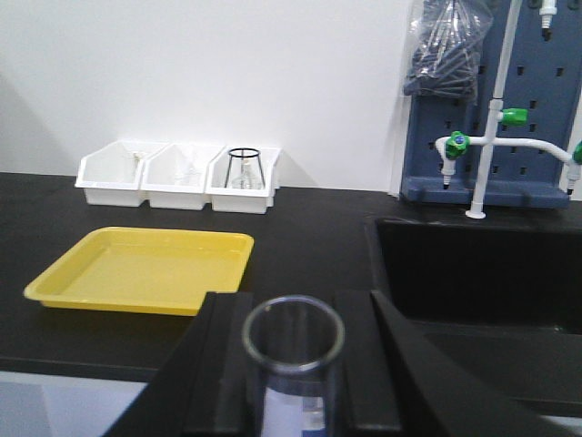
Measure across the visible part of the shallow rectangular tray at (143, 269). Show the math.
Actual size ≈ 33.6 cm
Opposite edges: (50, 265), (241, 275)
Size in the image = √((241 - 50)² + (275 - 265)²) = 191 px
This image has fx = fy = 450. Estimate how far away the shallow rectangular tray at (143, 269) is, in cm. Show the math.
Distance = focal length · actual size / size in the image = 450 · 33.6 / 191 = 79.2 cm
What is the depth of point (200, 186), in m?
1.069
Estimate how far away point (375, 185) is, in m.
1.261
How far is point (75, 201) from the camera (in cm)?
114.1
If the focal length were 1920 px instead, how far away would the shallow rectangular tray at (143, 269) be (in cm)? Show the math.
Distance = focal length · actual size / size in the image = 1920 · 33.6 / 191 = 337.8 cm
